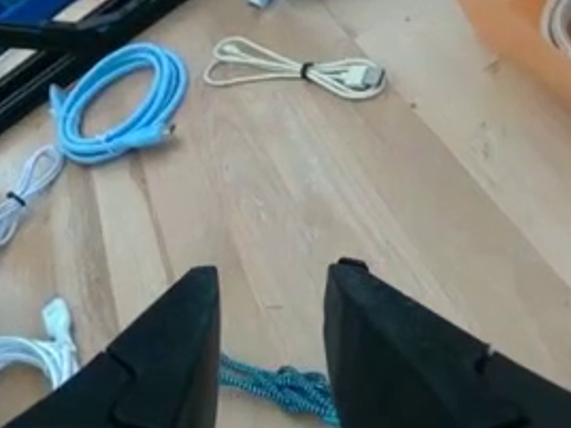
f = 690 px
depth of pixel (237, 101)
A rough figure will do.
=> 53 centimetres
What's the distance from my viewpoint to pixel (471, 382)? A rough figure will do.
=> 7 centimetres
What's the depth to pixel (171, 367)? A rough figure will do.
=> 7 centimetres
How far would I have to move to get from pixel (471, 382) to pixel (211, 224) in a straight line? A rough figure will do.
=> 40 centimetres
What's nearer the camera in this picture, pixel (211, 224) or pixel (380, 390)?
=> Pixel (380, 390)
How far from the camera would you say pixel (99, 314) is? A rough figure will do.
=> 47 centimetres
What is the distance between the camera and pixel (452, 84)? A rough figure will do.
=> 44 centimetres
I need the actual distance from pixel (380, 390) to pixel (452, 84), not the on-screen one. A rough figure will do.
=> 38 centimetres
